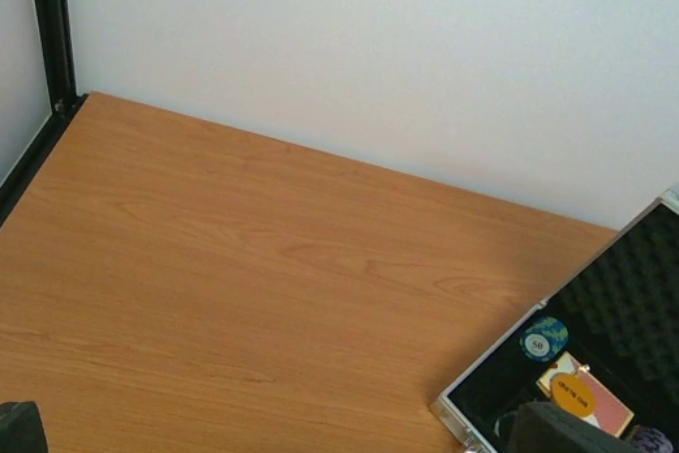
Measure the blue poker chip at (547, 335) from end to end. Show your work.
Actual size ~ 5.6 cm
Edge pixels: (527, 356), (560, 323)
Apparent size = sqrt((560 - 527)**2 + (356 - 323)**2) = 47 px
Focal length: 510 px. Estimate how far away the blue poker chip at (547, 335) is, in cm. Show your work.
Distance = focal length * actual size / apparent size = 510 * 5.6 / 47 = 60.8 cm
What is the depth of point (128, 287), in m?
0.54
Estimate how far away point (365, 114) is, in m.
0.71
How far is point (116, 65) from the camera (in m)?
0.70
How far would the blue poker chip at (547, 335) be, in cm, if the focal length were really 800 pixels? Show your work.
Distance = focal length * actual size / apparent size = 800 * 5.6 / 47 = 95.3 cm
